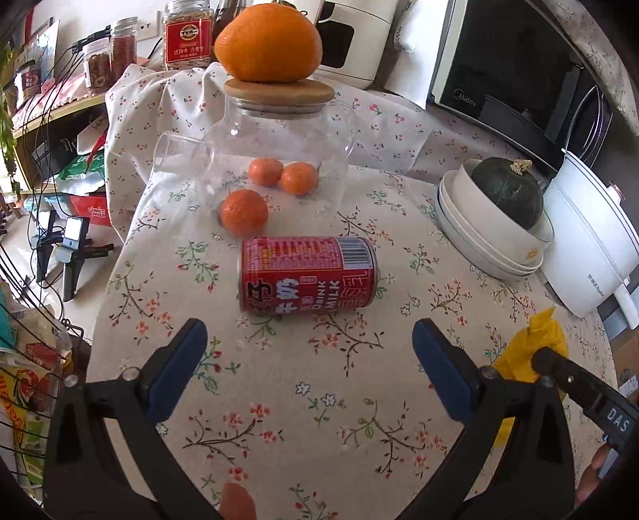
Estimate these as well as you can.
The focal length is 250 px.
pixel of the tangerine	(243, 211)
red milk can pixel	(308, 275)
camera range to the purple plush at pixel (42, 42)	Not in the image.
